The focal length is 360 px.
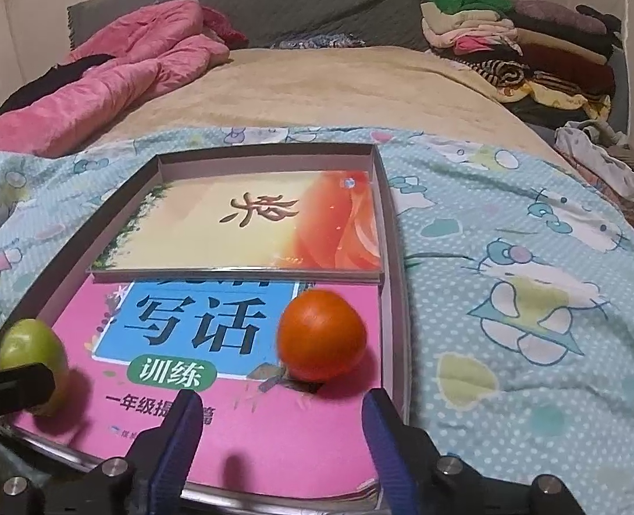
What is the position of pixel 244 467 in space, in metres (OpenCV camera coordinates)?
(-0.029, 0.085, 0.124)

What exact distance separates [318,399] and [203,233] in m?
0.150

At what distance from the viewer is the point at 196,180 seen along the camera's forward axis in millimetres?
324

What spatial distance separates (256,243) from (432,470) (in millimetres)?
187

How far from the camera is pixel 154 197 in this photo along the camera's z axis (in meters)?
0.304

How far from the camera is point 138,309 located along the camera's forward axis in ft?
0.662

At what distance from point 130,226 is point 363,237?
188 millimetres

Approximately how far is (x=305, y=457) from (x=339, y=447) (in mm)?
15

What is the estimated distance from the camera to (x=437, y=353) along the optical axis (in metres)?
0.169

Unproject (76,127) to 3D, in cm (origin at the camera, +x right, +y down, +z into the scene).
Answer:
(-42.4, -25.5, 51.1)

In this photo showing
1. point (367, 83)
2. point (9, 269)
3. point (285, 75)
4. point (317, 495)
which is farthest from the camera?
point (285, 75)

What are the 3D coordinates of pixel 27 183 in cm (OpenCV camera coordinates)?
(-40.2, -12.3, 37.6)

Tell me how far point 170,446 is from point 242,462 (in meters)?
0.063

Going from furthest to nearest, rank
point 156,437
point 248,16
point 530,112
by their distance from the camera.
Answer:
1. point 248,16
2. point 530,112
3. point 156,437

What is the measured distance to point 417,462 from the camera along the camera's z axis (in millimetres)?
73

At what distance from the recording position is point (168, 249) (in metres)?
0.235

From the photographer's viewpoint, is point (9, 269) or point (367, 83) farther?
point (367, 83)

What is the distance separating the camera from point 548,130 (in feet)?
3.883

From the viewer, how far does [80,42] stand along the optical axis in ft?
5.191

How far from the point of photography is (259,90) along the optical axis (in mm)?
707

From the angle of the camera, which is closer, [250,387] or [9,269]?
[250,387]

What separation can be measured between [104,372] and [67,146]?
532mm

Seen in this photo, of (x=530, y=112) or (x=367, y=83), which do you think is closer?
(x=367, y=83)
